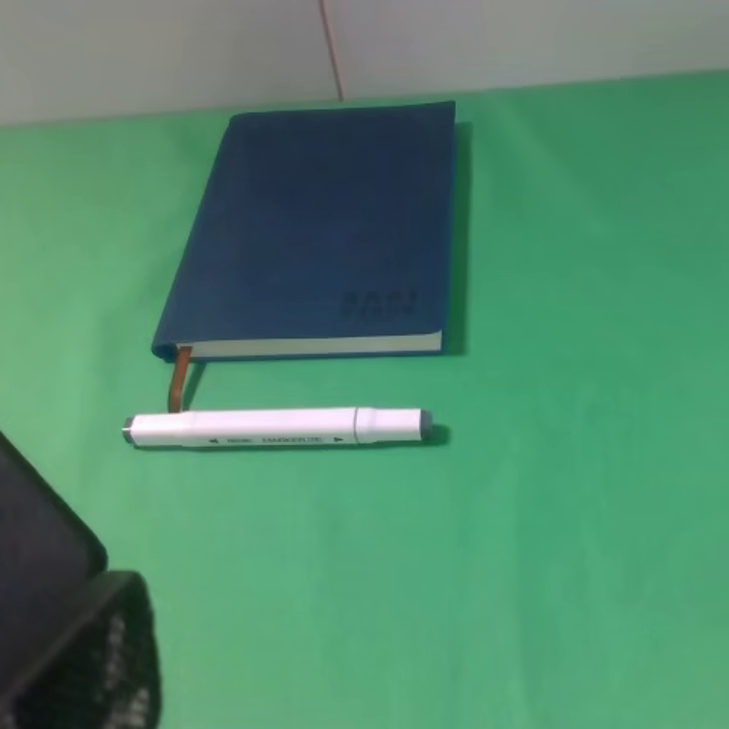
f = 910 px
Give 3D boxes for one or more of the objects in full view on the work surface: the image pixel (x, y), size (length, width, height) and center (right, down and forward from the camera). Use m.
1. white marker pen: [347, 426], [0.151, 0.015, 0.021], [-0.041, 0.034, 0.458] m

